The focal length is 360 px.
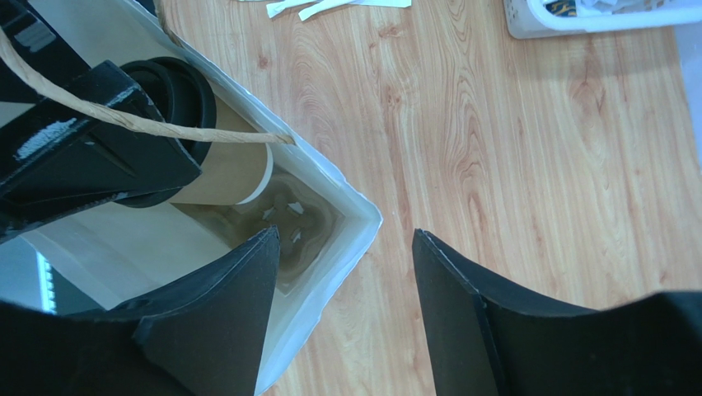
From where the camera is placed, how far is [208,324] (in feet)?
0.250

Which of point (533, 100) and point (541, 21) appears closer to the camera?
point (541, 21)

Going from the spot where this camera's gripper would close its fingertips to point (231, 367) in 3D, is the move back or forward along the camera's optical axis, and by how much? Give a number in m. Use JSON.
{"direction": "back", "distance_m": 0.058}

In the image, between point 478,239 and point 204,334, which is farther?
point 478,239

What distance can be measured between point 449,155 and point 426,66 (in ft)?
0.400

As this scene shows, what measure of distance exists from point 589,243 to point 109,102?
0.556 metres

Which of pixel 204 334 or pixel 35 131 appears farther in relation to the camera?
pixel 35 131

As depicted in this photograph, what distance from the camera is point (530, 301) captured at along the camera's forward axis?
0.245 ft

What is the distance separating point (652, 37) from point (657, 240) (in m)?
0.290

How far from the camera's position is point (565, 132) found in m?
0.485

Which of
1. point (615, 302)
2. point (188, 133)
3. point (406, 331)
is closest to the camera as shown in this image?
point (188, 133)

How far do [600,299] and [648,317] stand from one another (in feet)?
1.820

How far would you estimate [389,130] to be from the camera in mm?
459

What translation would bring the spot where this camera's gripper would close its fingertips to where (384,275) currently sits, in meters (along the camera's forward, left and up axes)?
(0.299, -0.048, -0.084)

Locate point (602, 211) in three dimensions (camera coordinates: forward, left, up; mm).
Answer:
(484, -352, -22)

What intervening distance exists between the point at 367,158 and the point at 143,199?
0.987 feet

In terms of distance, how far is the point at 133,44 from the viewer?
0.228 metres

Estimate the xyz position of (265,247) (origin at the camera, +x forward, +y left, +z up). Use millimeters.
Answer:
(127, 29, -19)

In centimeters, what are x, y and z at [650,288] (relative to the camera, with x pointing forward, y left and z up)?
(48.6, -41.9, -12.8)

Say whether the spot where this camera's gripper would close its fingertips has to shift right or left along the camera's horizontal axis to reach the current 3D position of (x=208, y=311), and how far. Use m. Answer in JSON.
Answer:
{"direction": "left", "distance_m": 0.029}

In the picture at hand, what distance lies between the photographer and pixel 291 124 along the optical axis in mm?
446

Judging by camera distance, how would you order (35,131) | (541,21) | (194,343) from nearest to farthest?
(194,343) < (35,131) < (541,21)

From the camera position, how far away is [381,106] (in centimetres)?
45.9

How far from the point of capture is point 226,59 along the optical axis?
44.2 cm

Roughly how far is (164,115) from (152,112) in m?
0.062

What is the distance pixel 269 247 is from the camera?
0.437ft

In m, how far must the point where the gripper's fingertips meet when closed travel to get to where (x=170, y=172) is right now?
0.090
